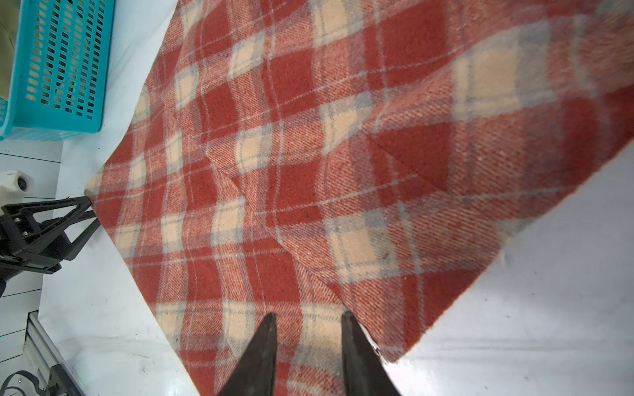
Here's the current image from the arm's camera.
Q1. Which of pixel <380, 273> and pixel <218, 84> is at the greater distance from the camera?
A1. pixel <218, 84>

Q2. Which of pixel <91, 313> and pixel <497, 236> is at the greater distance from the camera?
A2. pixel <91, 313>

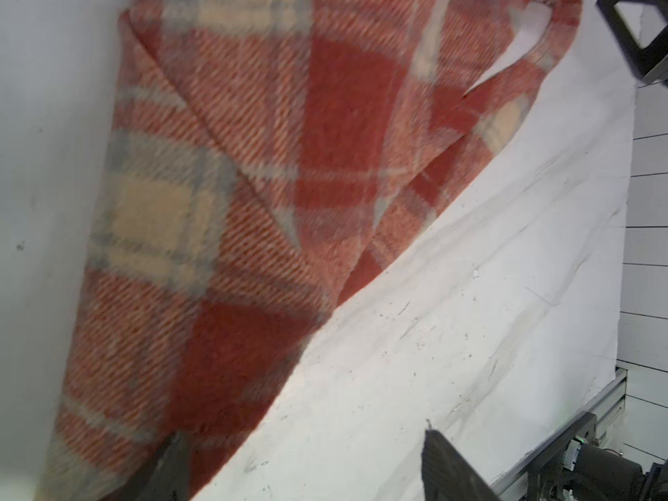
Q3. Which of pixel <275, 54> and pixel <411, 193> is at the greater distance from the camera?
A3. pixel <411, 193>

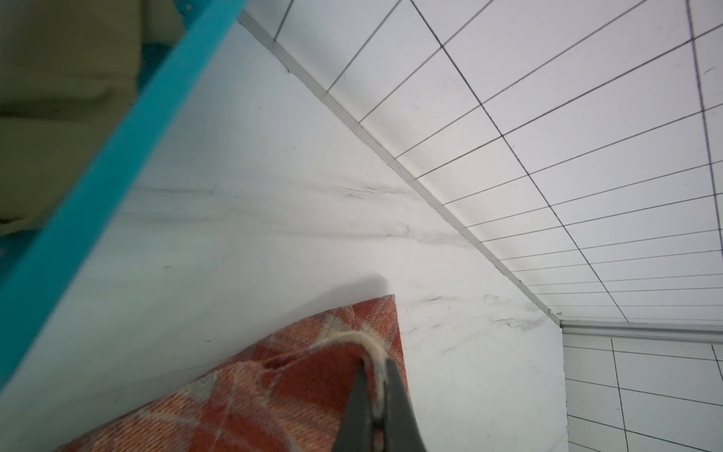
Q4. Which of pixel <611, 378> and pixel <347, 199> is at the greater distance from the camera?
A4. pixel <611, 378>

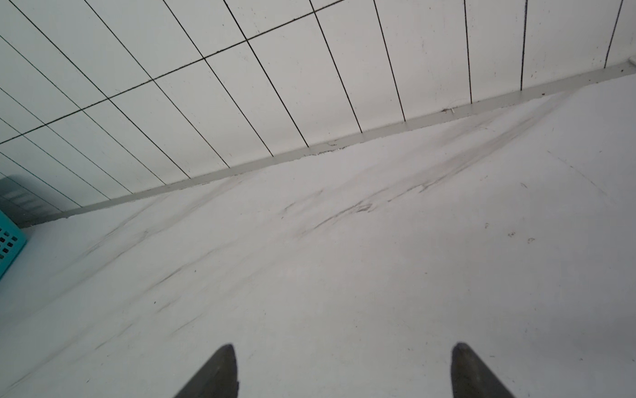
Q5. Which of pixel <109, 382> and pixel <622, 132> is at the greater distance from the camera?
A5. pixel <109, 382>

